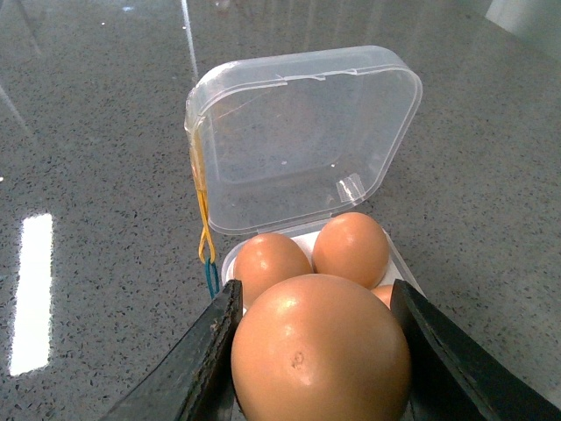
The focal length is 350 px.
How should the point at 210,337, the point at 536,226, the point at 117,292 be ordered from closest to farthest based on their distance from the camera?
1. the point at 210,337
2. the point at 117,292
3. the point at 536,226

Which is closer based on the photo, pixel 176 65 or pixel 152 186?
pixel 152 186

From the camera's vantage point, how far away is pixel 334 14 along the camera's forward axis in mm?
516

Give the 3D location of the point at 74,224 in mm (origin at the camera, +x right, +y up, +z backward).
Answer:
(-145, -7, -242)

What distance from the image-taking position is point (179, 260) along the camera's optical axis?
228 millimetres

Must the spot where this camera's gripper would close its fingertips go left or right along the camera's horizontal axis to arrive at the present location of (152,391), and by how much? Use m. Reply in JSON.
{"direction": "left", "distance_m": 0.030}

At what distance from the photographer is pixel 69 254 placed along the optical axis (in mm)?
227

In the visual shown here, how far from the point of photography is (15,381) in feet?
0.588

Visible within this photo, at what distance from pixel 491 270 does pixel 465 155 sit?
0.126 m

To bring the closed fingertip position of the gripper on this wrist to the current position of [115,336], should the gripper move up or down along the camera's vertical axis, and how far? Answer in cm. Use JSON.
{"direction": "down", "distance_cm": 4.6}

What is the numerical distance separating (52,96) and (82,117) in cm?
5.2

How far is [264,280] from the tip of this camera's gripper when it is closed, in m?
0.061

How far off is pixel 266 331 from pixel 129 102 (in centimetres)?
32.6

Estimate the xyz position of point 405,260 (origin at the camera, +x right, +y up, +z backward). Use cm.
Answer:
(8.6, -3.1, -24.1)

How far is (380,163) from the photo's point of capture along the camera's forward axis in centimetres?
19.4

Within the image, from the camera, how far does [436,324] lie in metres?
0.079

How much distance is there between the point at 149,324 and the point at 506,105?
0.413 metres

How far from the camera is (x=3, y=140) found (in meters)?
0.294

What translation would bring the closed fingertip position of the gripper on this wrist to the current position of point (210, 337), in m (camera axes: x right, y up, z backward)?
(-0.023, -0.004, 0.026)

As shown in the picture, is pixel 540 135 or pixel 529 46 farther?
pixel 529 46

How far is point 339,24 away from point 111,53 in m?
0.308

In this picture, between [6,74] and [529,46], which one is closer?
[6,74]

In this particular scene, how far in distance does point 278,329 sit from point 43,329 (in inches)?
7.31

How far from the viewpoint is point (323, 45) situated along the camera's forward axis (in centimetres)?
45.0

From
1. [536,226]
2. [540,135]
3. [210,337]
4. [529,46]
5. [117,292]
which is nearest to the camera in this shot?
[210,337]

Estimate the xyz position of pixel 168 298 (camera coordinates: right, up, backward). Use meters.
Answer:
(-0.068, -0.051, -0.211)

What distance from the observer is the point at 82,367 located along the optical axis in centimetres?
18.5
